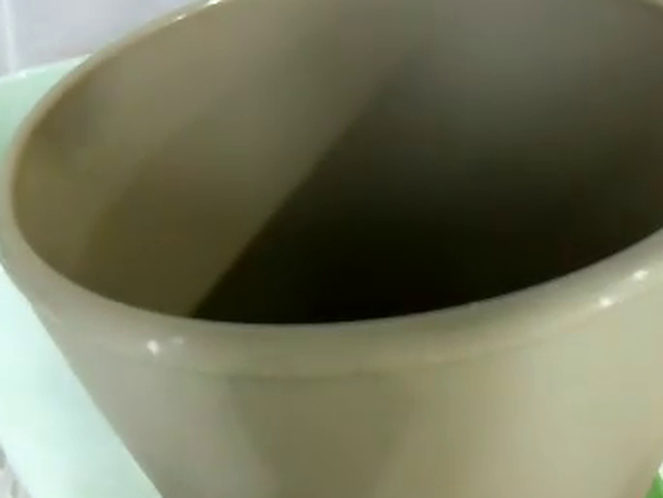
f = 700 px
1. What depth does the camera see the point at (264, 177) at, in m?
0.126 meters
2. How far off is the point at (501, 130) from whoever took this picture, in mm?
118 millimeters
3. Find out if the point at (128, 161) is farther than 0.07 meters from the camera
yep
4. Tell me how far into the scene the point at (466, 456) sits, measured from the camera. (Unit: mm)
60 millimeters
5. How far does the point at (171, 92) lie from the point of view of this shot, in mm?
112 millimeters
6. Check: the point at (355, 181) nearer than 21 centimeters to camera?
yep
